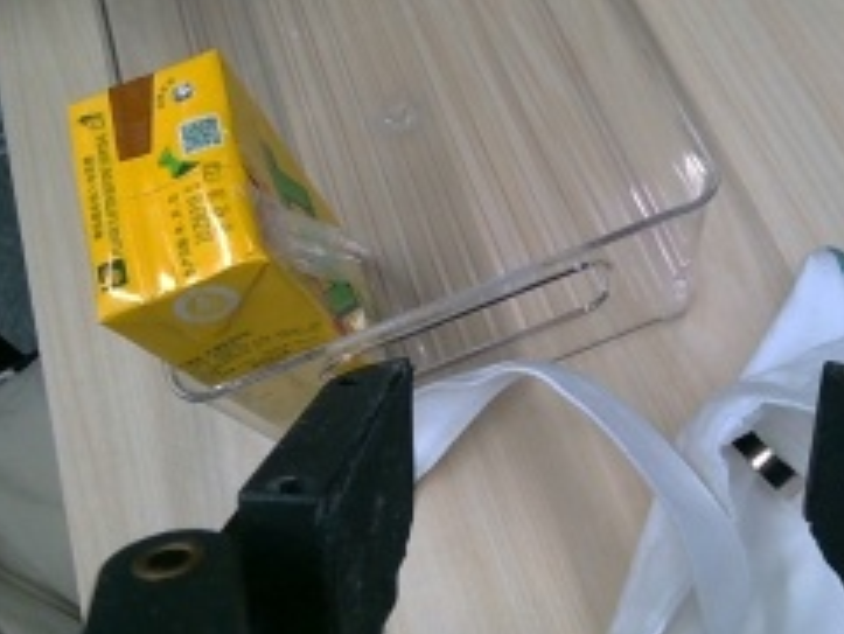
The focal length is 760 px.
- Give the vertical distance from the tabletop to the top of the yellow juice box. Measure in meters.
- Its top is 0.116 m up.
